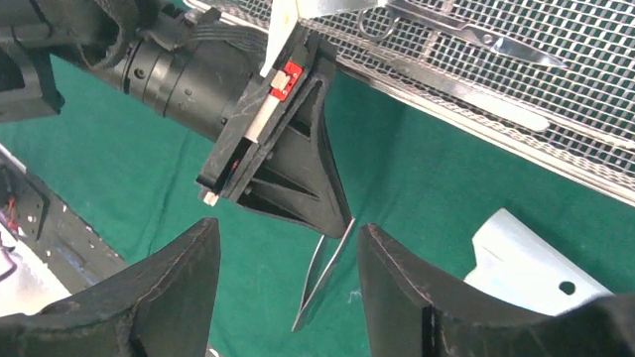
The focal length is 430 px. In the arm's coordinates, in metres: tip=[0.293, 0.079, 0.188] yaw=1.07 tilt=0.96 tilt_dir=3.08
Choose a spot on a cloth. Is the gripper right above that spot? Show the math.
Cloth: pixel (431, 178)
Spot straight below the gripper: (422, 196)
Error right in the image ≈ 0.006 m
Error up in the image ≈ 0.012 m
Image right, in the arm's axes = (cos(yaw), sin(yaw)) = (cos(1.07), sin(1.07)) = (0.480, 0.877)
Image up, in the arm's axes = (-sin(yaw), cos(yaw)) = (-0.877, 0.480)
Move = error right * image right + error up * image up = 0.006 * (0.480, 0.877) + 0.012 * (-0.877, 0.480) = (-0.008, 0.011) m
Target = tip + move = (0.293, 0.079) + (-0.008, 0.011) = (0.285, 0.090) m
Distance to move = sqrt((-0.008)^2 + 0.011^2) = 0.014 m
Lined up (within 0.02 m)? 0.014 < 0.02, so yes
